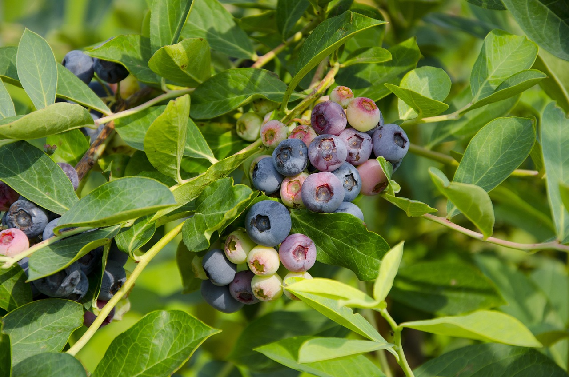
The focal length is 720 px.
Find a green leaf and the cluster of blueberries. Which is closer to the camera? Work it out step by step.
Green leaf: pixel (479, 327), depth ≈ 21.0 cm
Cluster of blueberries: pixel (329, 155), depth ≈ 25.1 cm
Compare the depths: 21.0 < 25.1
Closer: green leaf
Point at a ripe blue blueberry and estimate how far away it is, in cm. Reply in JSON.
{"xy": [268, 222], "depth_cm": 24.7}
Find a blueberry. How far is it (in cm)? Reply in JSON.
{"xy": [60, 282], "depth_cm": 24.9}
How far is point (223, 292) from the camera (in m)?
0.278
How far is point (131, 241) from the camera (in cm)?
25.2
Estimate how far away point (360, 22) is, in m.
0.255
